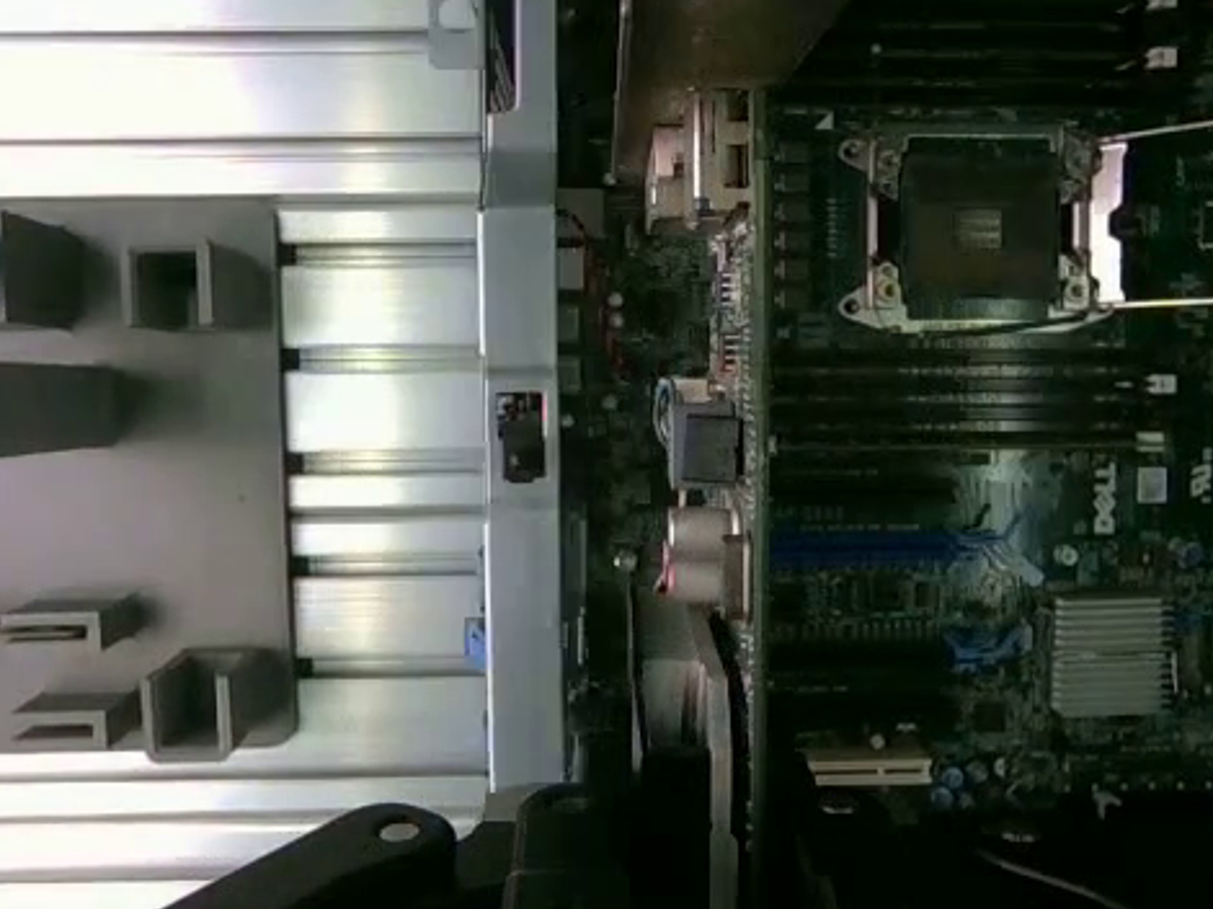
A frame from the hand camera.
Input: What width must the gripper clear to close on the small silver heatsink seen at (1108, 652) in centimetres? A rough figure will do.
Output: approximately 5 centimeters
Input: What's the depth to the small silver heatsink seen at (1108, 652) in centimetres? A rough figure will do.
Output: approximately 38 centimeters
